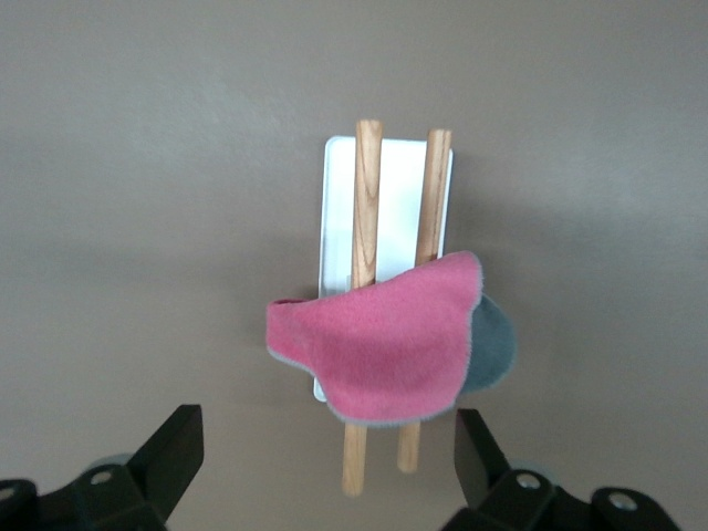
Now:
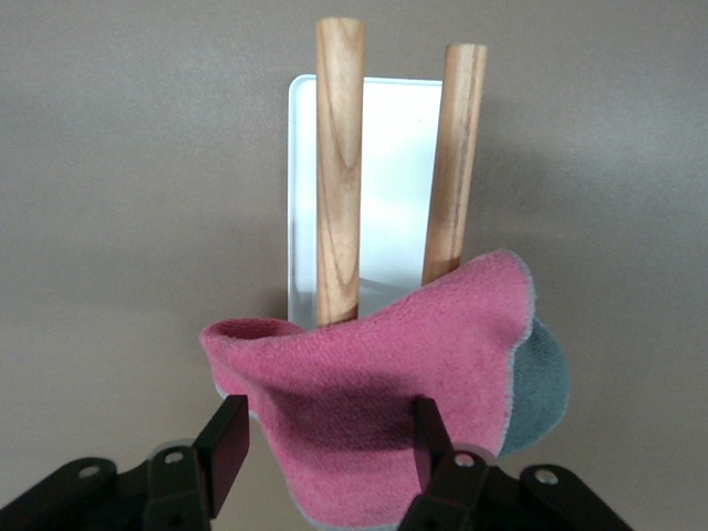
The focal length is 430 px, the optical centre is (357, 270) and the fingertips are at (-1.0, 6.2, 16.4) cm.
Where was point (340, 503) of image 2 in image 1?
[362, 402]
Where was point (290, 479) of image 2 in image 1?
[330, 390]
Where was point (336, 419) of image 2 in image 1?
[361, 345]
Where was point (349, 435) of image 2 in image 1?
[369, 355]
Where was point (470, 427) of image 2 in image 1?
[443, 358]
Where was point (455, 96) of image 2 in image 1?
[433, 158]
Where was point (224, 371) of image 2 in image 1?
[279, 332]
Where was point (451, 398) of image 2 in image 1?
[431, 337]
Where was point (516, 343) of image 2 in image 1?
[471, 307]
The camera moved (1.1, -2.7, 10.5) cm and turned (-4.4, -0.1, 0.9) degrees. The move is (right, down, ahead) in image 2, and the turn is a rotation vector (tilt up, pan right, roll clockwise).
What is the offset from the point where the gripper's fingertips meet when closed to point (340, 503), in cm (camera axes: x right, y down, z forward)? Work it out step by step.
Same point in image 1: (362, 402)
Lens distortion: small
With the camera's turn undone = (362, 402) rotated by (4.4, 0.1, -0.9) degrees = (364, 367)
Parallax in y = 367 − 503 = -136 px
Pixels from centre = 367 − 270 = 97 px
Depth = (focal length × move down − pixels from centre × move ahead) ÷ parallax = (430 × (-2.7) − 97 × 10.5) ÷ (-136) = (-1161 − 1018.5) ÷ (-136) = -2179.5 ÷ (-136) = 16.0 cm
Right of the camera = (x − centre x) × depth ÷ focal length = (340 − 357) × 16.0 ÷ 430 = -0.6 cm
Down from the camera = (y − centre y) × depth ÷ focal length = (503 − 270) × 16.0 ÷ 430 = 8.7 cm
Offset = (right, down, depth) − fingertips = (-0.6, 8.7, 16.0) − (-1.0, 6.2, 16.4) = (0.4, 2.5, -0.4) cm
Between the fingers? no
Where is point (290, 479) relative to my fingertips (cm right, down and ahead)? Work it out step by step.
Same point in image 1: (330, 390)
Lens distortion: small
With the camera's turn undone = (330, 390) rotated by (4.4, 0.1, -0.9) degrees = (333, 355)
Parallax in y = 355 − 479 = -124 px
Pixels from centre = 355 − 270 = 85 px
Depth = (focal length × move down − pixels from centre × move ahead) ÷ parallax = (430 × (-2.7) − 85 × 10.5) ÷ (-124) = (-1161 − 892.5) ÷ (-124) = -2053.5 ÷ (-124) = 16.6 cm
Right of the camera = (x − centre x) × depth ÷ focal length = (290 − 357) × 16.6 ÷ 430 = -2.6 cm
Down from the camera = (y − centre y) × depth ÷ focal length = (479 − 270) × 16.6 ÷ 430 = 8.1 cm
Offset = (right, down, depth) − fingertips = (-2.6, 8.1, 16.6) − (-1.0, 6.2, 16.4) = (-1.6, 1.9, 0.2) cm
Between the fingers? no
